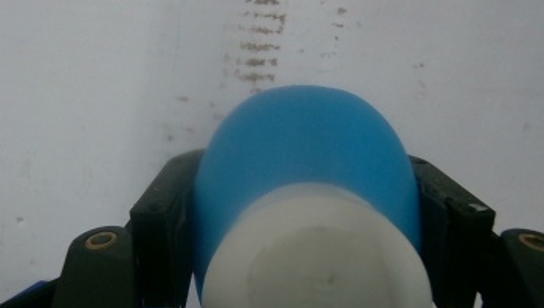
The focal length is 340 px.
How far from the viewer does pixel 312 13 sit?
244 millimetres

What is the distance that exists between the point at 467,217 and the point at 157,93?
0.233 meters

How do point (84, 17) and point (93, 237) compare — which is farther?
point (84, 17)

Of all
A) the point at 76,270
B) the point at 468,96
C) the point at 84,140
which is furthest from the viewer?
the point at 84,140

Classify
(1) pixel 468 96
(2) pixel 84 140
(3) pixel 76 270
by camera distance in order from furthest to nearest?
(2) pixel 84 140
(1) pixel 468 96
(3) pixel 76 270

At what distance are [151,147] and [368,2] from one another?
0.194 m

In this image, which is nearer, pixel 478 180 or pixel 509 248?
pixel 509 248

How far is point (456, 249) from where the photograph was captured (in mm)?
75

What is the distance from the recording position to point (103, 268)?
6.0cm

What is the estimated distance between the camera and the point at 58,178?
26.8 centimetres

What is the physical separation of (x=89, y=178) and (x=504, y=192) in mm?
316

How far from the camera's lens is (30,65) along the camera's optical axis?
261mm

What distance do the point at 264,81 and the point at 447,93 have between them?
0.432ft

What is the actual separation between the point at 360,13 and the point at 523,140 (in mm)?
147

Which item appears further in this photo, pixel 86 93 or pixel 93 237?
pixel 86 93

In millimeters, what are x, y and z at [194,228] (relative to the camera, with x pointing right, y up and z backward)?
(-19, -19, -84)

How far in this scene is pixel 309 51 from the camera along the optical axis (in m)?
0.246

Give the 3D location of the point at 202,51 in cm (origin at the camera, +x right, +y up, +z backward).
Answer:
(-5.3, 7.7, -25.1)

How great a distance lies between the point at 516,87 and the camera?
24.0 centimetres

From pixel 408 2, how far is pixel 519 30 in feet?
0.258

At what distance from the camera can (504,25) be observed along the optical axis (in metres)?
0.237

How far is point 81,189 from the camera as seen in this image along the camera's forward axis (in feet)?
0.877

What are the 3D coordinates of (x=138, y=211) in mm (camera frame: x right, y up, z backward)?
(-29, -12, -71)
